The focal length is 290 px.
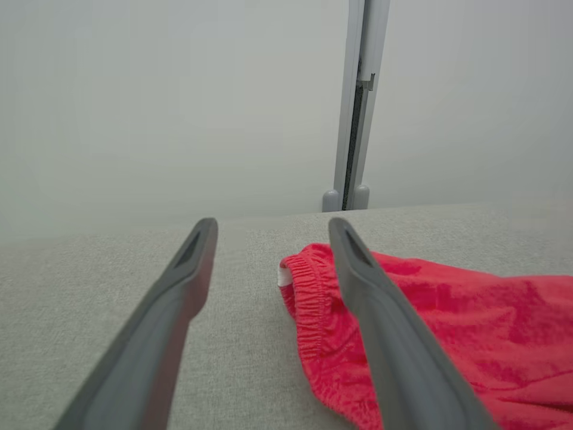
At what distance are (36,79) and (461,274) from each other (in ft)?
2.52

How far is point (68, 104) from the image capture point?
57.0 centimetres

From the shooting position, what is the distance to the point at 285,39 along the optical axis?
57.3cm

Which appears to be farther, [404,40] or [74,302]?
[404,40]

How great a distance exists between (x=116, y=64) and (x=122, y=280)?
0.47 metres

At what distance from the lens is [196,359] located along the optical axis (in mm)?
205

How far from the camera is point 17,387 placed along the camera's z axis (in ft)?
0.60

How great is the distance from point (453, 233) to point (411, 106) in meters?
0.44

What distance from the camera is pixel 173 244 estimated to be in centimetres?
34.5

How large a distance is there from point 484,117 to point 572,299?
661 mm

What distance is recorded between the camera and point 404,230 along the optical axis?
1.198ft

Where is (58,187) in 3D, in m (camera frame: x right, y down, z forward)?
(-0.525, -0.063, 0.648)

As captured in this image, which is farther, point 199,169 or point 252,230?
point 199,169

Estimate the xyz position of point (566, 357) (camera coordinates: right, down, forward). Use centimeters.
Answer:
(18.5, 9.4, 17.9)

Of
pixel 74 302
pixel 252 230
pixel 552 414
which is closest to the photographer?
pixel 552 414

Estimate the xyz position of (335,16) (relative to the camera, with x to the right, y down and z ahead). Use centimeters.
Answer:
(9.4, -38.4, 56.6)

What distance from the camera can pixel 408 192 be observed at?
31.69 inches

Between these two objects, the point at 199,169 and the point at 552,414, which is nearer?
the point at 552,414

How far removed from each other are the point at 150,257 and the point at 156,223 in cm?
44.1

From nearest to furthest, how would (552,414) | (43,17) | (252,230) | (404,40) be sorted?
1. (552,414)
2. (252,230)
3. (43,17)
4. (404,40)

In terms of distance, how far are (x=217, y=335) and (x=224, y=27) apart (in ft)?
1.83

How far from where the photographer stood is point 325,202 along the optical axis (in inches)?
30.27

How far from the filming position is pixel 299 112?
64.7 cm
